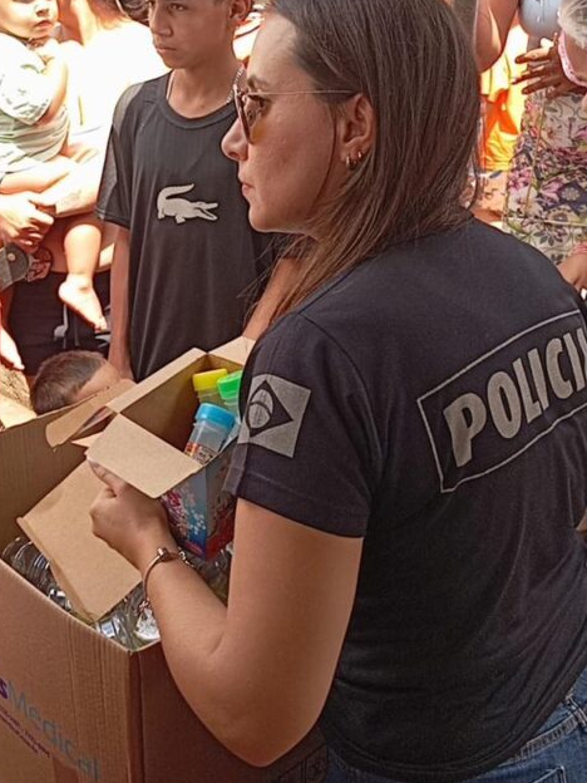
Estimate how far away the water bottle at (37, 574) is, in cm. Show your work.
Opposite edges: (10, 543), (72, 611)
Physical size ≈ 12.7 cm
Size in the image = √((72 − 10)² + (611 − 543)²) = 92 px
Focal length ≈ 1060 px
Depth = focal length × physical size ÷ size in the image = 1060 × 12.7 ÷ 92 = 146.3 cm
